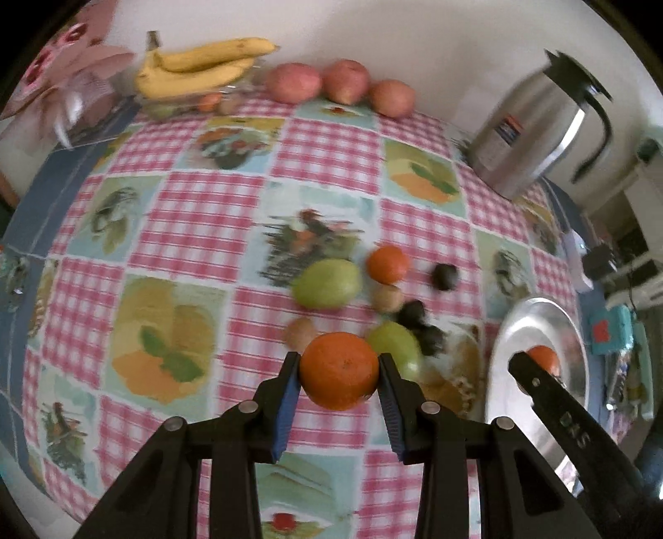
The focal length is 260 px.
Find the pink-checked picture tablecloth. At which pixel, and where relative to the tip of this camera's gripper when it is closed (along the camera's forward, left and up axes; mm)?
(206,216), offset (88, 126, 109)

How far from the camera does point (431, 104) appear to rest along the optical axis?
0.342m

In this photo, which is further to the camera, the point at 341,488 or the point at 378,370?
the point at 341,488

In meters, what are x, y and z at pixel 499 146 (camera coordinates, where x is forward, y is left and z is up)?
(0.265, -0.234, 0.209)

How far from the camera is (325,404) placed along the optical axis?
101 mm

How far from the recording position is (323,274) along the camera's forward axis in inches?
7.32

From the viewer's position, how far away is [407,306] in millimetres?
208

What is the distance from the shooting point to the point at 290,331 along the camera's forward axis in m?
0.181

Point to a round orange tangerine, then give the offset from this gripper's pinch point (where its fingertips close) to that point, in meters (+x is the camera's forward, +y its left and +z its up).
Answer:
(339, 370), offset (-0.034, -0.001, 0.004)

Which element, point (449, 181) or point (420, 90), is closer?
point (449, 181)

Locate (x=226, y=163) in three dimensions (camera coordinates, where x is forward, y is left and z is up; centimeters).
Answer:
(24.1, 12.3, 14.5)

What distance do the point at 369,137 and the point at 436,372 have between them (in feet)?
0.968

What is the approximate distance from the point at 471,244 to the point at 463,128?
0.294 metres

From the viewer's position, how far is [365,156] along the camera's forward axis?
10.95 inches

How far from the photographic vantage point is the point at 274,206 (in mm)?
235

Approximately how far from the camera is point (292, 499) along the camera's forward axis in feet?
0.497

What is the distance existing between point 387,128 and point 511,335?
32.3 centimetres

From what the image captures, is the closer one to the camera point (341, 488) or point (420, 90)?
point (341, 488)

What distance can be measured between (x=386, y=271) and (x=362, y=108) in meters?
0.303
